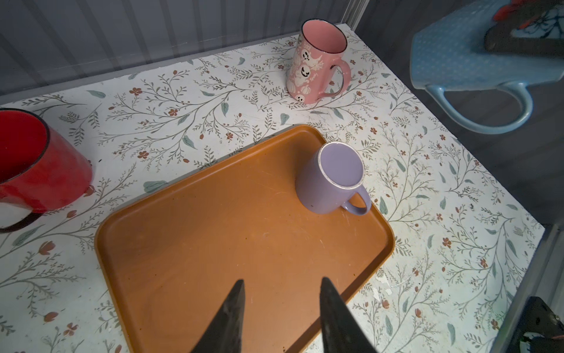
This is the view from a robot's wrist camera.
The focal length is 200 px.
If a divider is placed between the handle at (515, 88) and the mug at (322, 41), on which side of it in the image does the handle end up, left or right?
Right.
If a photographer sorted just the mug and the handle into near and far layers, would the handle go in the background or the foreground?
The foreground.
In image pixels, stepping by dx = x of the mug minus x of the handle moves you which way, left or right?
Left.
